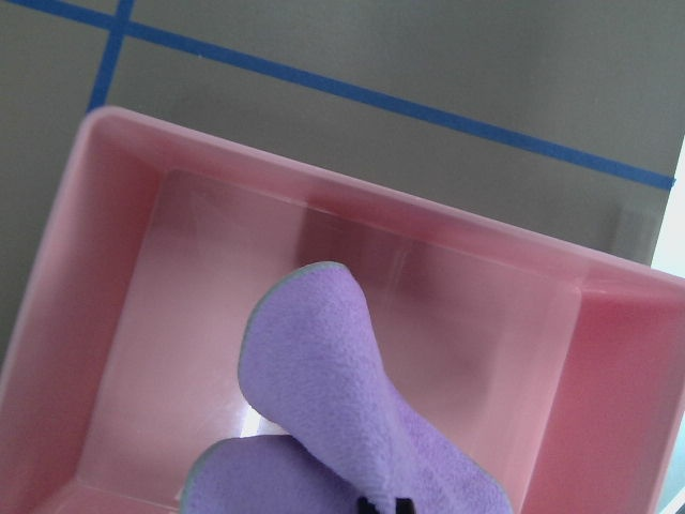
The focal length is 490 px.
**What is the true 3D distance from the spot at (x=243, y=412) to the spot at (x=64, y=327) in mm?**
136

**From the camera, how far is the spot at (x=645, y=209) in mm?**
371

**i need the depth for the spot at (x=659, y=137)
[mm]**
370

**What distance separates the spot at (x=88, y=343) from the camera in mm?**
303

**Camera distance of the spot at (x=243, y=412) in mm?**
349

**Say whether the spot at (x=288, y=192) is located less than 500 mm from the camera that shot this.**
Yes

